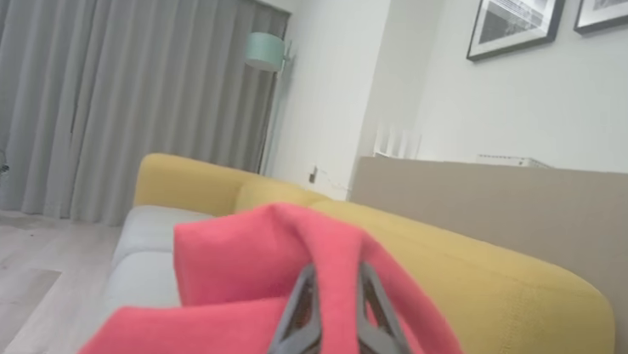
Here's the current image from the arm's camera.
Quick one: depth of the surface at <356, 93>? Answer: 6.9 feet
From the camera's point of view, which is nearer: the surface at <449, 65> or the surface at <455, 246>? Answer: the surface at <455, 246>
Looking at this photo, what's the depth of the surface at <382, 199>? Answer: 5.5 feet
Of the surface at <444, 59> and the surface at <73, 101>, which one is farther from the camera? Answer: the surface at <73, 101>
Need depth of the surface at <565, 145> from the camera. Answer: 4.1 feet
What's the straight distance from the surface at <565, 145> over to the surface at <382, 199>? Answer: 2.2 feet
